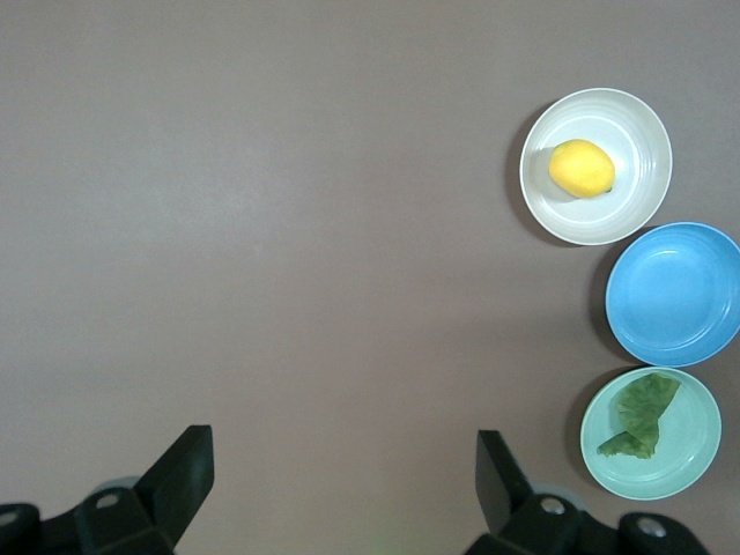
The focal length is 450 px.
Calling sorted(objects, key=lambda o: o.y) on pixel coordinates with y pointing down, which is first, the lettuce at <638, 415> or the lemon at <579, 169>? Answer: The lemon
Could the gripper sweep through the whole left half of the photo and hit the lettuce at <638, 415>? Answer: No
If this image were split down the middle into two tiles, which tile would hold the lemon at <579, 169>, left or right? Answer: Right
